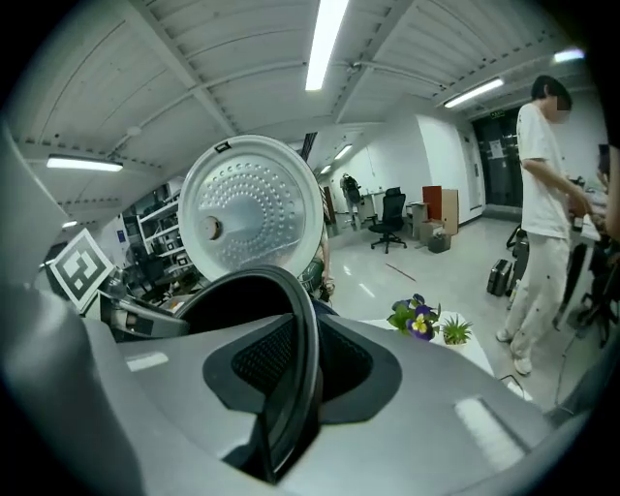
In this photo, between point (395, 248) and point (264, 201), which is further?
point (395, 248)

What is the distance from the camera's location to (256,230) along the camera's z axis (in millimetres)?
237

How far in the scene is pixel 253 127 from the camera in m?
2.318

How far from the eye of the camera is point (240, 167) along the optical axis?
213 mm

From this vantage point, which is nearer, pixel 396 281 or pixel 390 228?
pixel 396 281

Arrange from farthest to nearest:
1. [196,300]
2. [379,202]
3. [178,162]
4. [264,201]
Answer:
[379,202] > [178,162] > [264,201] > [196,300]

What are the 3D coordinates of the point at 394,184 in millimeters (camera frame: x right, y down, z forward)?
(2100, -1415, 3050)

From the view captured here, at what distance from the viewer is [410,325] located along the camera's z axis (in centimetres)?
18.2

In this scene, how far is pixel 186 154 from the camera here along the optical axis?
228.2 cm

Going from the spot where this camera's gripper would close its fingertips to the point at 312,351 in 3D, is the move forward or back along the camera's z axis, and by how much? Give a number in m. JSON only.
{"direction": "back", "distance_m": 0.019}

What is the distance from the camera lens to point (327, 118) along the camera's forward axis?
2485mm

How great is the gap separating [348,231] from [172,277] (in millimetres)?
4174

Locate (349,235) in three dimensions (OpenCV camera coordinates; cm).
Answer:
(109.4, -20.7, 367.2)

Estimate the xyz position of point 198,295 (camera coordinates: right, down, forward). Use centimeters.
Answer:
(-14.1, 6.8, 16.0)

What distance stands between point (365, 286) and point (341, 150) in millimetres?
4128

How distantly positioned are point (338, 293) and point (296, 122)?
3194mm

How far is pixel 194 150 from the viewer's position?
7.502 ft

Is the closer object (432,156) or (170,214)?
(432,156)

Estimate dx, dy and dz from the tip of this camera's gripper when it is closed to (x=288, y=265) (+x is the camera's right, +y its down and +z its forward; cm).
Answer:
(-2.4, -1.6, 13.5)

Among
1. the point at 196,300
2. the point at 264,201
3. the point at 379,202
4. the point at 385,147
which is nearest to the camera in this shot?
the point at 196,300

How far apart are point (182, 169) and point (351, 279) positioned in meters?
3.928

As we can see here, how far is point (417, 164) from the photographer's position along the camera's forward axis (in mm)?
2241

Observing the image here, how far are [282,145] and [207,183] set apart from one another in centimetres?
14.7

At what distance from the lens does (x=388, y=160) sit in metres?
2.931

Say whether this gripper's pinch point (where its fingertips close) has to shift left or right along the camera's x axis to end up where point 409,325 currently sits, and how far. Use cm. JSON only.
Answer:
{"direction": "right", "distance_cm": 16.7}

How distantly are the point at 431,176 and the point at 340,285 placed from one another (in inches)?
99.79

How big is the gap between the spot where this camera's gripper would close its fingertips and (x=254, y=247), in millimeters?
166
